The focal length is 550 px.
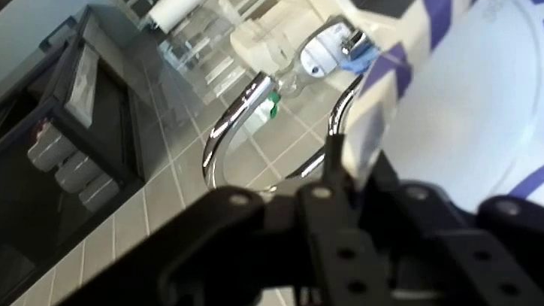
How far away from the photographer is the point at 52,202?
5.319 ft

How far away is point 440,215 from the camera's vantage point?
0.121m

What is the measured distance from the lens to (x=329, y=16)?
1.204m

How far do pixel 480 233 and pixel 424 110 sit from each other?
86mm

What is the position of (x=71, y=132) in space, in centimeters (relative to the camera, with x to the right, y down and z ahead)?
(-55.4, -5.6, 149.3)

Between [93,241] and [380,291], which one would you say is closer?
[380,291]

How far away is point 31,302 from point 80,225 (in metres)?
0.257

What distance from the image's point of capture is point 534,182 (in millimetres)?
207

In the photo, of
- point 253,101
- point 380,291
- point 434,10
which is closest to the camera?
point 380,291

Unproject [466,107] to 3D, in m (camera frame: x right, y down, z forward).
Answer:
(0.066, -0.016, 0.191)

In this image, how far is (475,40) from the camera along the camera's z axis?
0.589 feet

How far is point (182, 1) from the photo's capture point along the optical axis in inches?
95.38

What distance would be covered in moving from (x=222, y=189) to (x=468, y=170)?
0.113 m

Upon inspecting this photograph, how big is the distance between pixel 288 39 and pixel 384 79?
124.0 centimetres

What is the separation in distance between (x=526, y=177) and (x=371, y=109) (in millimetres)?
102

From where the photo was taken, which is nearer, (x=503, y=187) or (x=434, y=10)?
(x=434, y=10)

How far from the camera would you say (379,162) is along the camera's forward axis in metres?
0.146

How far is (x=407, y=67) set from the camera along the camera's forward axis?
0.423 ft

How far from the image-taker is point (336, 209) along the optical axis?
12.1cm

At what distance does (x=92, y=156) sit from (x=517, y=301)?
5.016 feet

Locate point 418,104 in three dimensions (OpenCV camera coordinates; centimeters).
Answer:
(4.9, -1.6, 18.5)

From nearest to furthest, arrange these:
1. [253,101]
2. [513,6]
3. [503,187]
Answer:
[513,6] < [503,187] < [253,101]
